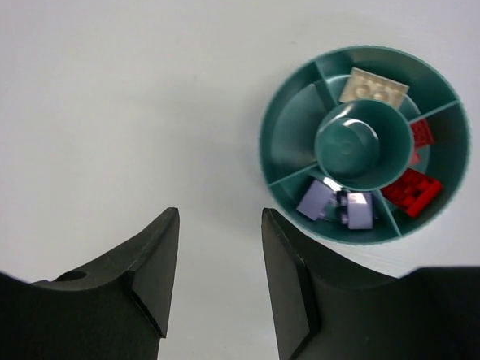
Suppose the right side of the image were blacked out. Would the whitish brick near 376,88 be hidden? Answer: Yes
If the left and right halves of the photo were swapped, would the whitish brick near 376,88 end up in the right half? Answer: No
